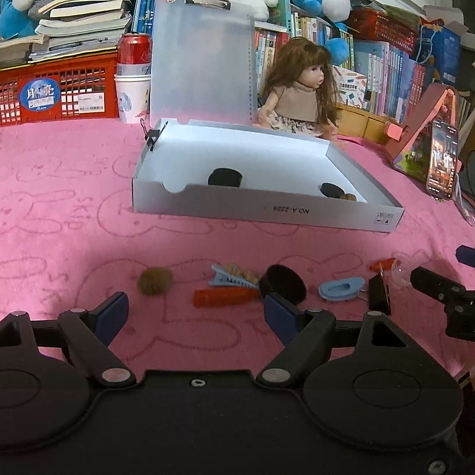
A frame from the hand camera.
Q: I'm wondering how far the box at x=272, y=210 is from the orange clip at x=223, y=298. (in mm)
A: About 111 millimetres
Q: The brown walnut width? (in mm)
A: About 23 millimetres
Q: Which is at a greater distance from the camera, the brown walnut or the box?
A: The box
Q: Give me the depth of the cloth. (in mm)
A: About 245 millimetres
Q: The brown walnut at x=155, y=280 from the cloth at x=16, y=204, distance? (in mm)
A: About 191 millimetres
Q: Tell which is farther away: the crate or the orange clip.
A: The crate
